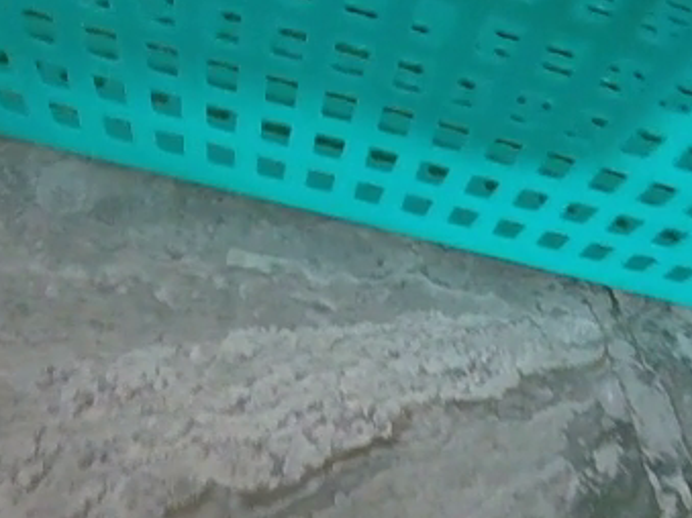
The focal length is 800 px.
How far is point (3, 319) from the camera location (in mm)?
163

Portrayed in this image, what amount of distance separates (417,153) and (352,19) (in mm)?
36

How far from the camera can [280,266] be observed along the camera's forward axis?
183mm

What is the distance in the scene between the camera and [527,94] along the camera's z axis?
0.438 ft

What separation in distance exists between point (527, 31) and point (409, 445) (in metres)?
0.085

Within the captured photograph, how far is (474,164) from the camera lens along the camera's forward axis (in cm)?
15.4

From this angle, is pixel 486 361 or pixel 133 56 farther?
pixel 486 361

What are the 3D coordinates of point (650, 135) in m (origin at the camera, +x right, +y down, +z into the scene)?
(0.054, -0.022, 0.139)

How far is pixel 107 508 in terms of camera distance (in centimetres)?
14.4

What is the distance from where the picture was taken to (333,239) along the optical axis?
7.50 inches

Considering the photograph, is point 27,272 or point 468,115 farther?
point 27,272

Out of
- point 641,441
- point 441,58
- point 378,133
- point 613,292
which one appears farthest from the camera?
point 613,292

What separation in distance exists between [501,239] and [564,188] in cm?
2.7

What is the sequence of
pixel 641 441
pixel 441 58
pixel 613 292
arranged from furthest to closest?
pixel 613 292 > pixel 641 441 > pixel 441 58

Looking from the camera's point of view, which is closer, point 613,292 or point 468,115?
point 468,115

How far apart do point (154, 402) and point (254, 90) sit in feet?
0.206

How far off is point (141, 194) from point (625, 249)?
10.9cm

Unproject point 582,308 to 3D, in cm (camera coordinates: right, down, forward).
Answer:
(5.9, 1.2, 19.2)

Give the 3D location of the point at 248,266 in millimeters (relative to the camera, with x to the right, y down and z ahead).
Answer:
(-21, 2, 181)

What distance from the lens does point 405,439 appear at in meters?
0.163

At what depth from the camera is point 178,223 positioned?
185mm

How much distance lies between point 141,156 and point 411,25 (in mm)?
78

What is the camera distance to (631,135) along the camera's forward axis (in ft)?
0.450
